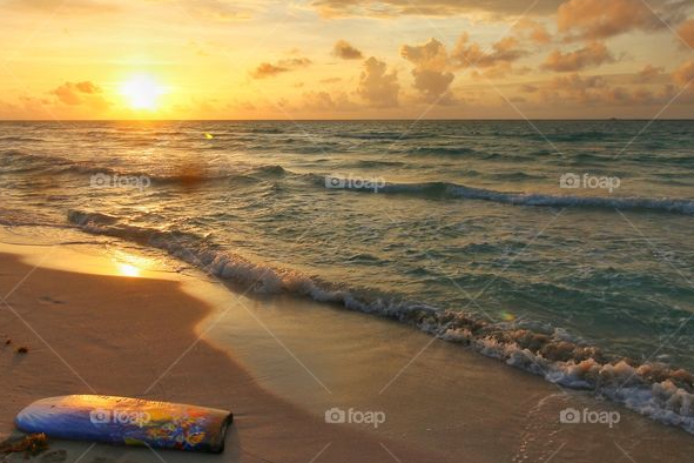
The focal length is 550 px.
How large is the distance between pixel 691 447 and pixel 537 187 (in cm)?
2046

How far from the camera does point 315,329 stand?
340 inches

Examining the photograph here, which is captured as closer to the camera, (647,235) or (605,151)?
(647,235)

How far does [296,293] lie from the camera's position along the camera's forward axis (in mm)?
10330

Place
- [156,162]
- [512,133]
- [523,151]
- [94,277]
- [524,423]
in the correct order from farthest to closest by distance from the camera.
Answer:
[512,133], [523,151], [156,162], [94,277], [524,423]

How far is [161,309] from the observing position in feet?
30.0

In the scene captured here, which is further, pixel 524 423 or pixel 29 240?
pixel 29 240

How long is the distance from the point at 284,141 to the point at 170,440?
57.3 meters

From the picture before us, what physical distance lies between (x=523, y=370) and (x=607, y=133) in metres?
65.0

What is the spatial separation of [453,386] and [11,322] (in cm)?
626

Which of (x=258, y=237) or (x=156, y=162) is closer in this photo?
(x=258, y=237)

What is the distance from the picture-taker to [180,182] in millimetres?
26886

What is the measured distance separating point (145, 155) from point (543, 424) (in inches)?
1643

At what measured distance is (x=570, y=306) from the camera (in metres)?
9.44

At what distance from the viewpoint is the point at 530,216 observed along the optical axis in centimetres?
1820

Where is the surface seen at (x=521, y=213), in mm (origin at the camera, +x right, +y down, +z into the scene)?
(5979, -646, 18975)

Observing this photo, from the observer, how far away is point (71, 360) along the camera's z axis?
689 centimetres

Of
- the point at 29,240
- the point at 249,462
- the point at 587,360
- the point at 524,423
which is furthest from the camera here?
the point at 29,240

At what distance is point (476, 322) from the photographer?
8647mm

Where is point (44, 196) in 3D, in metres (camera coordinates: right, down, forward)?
(-12.21, -1.41, 21.72)

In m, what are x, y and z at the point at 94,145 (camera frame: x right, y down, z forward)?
(-26.51, -9.08, 56.50)

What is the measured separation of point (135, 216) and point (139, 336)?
10.4m

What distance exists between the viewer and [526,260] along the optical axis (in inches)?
480
